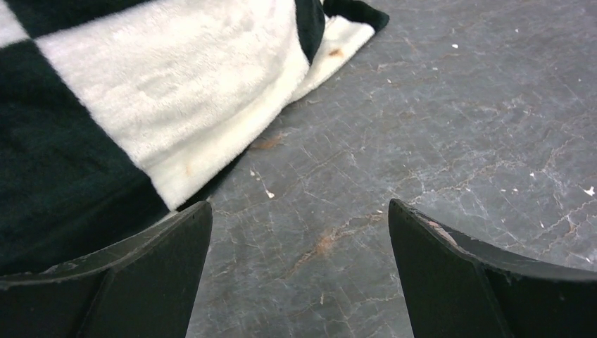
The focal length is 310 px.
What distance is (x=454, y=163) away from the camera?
26.2cm

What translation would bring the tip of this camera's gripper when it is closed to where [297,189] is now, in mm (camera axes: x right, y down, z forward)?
(-3, -3, 91)

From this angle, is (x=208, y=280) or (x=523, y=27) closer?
(x=208, y=280)

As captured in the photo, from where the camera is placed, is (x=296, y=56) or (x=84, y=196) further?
(x=296, y=56)

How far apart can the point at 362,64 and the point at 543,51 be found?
22.5cm

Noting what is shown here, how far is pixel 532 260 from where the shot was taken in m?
0.080

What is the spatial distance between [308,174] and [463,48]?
0.255 m

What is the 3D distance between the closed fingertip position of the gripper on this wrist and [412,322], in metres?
0.068

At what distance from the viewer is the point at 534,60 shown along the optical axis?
1.134 feet

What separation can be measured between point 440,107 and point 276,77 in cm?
16.7

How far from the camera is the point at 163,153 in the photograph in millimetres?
190

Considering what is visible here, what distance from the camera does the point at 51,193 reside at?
16.1cm

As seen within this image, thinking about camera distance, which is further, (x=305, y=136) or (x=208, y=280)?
(x=305, y=136)

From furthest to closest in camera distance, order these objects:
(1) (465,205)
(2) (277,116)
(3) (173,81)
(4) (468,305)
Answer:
(2) (277,116) → (1) (465,205) → (3) (173,81) → (4) (468,305)

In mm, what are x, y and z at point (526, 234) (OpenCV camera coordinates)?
(168, 49, 228)

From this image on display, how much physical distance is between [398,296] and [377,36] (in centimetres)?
28.8

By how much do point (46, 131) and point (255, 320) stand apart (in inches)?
5.98

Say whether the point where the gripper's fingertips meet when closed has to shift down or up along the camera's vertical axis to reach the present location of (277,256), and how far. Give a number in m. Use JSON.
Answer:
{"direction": "down", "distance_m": 0.041}

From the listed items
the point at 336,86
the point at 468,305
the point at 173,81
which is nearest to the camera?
the point at 468,305

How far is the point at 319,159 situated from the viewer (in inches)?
10.11

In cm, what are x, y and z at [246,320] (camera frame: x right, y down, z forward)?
(-3.6, 9.3, 18.8)

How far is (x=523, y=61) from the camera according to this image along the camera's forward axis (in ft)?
1.131

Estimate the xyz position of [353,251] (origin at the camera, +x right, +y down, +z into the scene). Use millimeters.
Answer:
(35, 58, 215)

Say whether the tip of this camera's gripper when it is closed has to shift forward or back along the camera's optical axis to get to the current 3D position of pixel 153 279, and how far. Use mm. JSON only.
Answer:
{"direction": "back", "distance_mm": 59}

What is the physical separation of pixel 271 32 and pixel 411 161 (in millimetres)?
153

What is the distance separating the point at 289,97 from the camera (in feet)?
0.841

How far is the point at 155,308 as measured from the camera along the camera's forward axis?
92mm
